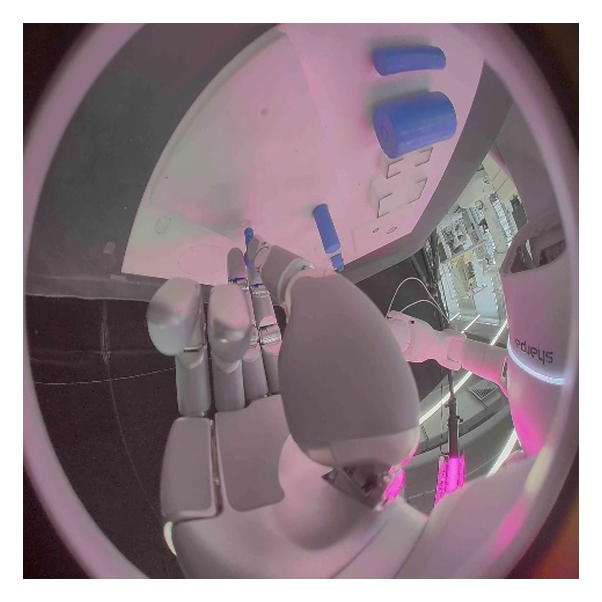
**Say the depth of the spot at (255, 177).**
The spot at (255, 177) sits about 10.3cm away.

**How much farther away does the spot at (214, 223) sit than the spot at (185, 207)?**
Roughly 2.9cm.

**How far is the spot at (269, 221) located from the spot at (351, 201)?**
My estimate is 10.0cm.

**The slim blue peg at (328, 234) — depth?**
14.1cm.

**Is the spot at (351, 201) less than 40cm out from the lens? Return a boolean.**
true

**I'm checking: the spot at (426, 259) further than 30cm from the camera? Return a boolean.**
true

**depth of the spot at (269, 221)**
The spot at (269, 221) sits about 15.4cm away.

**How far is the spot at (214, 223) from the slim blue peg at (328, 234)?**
My estimate is 10.5cm.

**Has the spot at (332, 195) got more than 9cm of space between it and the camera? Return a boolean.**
true

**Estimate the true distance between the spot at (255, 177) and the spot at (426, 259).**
approx 88.7cm

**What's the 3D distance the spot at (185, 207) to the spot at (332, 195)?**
They're about 13.9cm apart.

